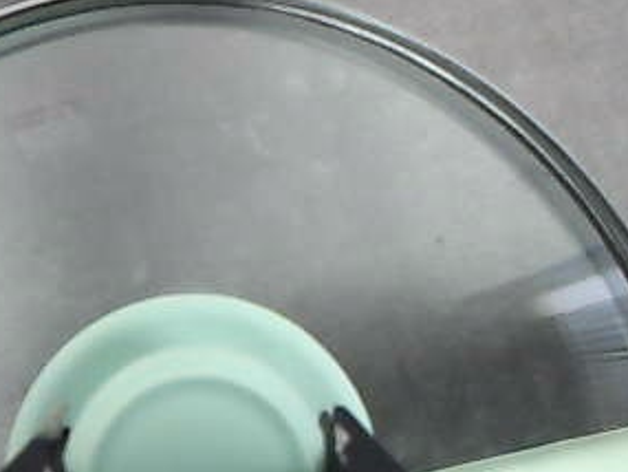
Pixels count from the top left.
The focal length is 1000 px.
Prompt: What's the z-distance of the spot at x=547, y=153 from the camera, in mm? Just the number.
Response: 165

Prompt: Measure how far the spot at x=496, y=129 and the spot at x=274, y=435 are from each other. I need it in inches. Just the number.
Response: 3.0

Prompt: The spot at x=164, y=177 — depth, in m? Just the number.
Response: 0.386

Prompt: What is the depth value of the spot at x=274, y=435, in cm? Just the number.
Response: 10.9

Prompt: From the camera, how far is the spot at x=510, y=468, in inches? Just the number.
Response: 11.8

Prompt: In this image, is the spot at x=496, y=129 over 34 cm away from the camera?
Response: no

